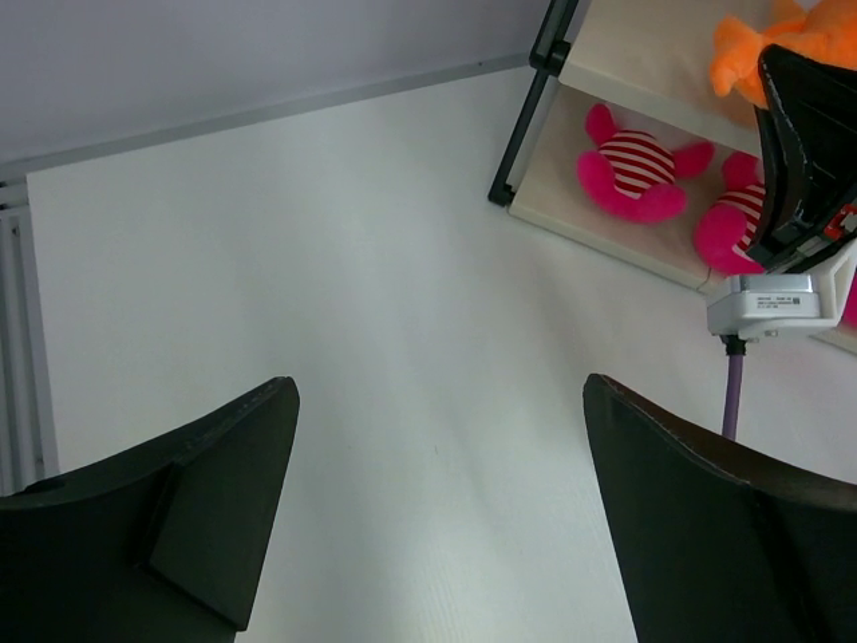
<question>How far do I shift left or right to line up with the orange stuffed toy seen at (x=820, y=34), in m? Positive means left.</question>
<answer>-0.246</answer>
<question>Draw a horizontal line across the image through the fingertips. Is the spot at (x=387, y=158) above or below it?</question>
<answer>above</answer>
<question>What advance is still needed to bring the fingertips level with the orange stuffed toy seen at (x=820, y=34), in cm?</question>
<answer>28.0</answer>
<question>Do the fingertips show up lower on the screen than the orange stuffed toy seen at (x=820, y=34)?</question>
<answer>yes</answer>
